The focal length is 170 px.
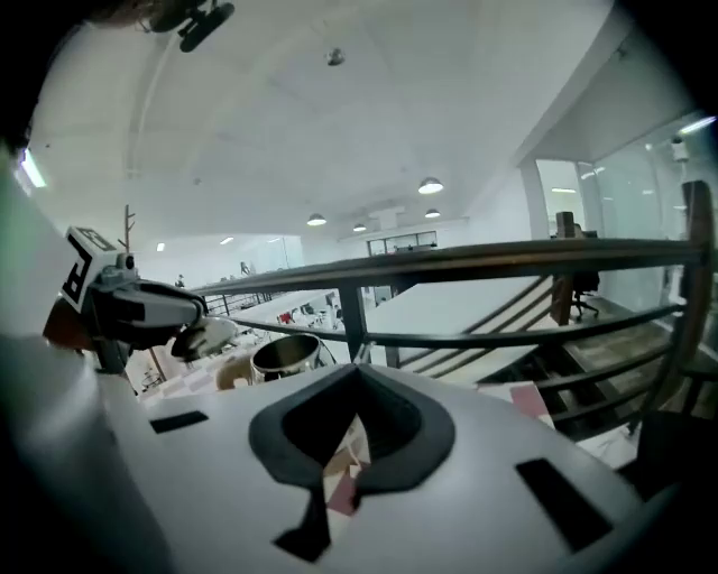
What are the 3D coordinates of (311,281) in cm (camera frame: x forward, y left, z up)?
(50.9, 15.0, 0.8)

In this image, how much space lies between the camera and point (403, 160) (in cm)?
356.1

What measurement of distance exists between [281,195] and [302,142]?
191.8 cm

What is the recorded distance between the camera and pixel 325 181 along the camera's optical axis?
13.649 ft

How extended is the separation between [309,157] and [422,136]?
8.132 feet

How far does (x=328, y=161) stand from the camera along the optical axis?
3.457 metres

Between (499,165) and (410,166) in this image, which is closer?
(499,165)

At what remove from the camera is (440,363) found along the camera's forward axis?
5.927 feet

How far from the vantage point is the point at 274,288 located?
59.3 centimetres

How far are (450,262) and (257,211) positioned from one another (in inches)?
220.72

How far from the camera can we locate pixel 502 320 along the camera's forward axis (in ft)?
4.907

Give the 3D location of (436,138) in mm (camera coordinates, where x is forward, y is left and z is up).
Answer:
(2738, -1620, 3087)

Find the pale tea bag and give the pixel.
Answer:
(346, 446)

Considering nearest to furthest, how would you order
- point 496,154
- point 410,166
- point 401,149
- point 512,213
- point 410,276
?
point 410,276, point 496,154, point 512,213, point 401,149, point 410,166

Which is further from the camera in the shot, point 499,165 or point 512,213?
point 512,213

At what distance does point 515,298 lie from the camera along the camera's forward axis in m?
1.416

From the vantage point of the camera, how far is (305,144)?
278.8 centimetres

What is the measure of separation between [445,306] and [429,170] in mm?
4045

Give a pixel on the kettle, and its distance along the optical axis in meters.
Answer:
(286, 355), 0.245 meters
